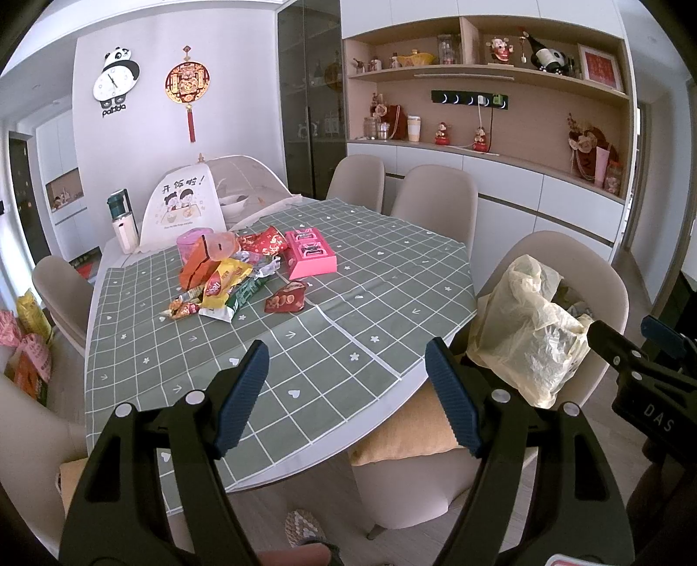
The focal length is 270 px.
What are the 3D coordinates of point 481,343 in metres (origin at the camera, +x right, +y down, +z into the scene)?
(0.250, 0.120, 0.440)

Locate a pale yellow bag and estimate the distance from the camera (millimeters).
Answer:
(529,330), 333 millimeters

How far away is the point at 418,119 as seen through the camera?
1.427 m

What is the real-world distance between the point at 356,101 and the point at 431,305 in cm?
163.2

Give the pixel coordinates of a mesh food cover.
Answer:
(204, 204)

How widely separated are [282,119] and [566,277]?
2378 mm

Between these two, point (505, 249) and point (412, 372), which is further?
point (505, 249)

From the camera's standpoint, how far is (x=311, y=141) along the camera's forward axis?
1.893 meters

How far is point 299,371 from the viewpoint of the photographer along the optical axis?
34.8 centimetres

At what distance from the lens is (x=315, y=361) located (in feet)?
1.190

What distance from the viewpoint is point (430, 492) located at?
0.417m

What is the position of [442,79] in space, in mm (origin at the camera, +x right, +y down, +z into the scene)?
(582, -1198, 1202)

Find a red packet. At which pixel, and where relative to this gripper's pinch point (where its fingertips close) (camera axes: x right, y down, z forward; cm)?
(285,298), offset (-10.4, 0.1, 32.8)

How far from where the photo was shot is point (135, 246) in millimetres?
731

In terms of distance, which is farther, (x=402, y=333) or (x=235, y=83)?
(x=235, y=83)

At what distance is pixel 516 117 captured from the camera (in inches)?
39.99

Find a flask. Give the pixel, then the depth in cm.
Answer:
(122, 222), 65.6 cm

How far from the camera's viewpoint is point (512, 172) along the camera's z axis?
968 mm

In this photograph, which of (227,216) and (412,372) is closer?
(412,372)

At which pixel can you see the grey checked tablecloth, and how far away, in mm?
(330, 314), 448 mm

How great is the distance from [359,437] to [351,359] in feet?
0.380

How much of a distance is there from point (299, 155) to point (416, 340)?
2.066 m

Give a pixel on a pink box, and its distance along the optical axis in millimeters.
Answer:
[308, 254], 552 millimeters
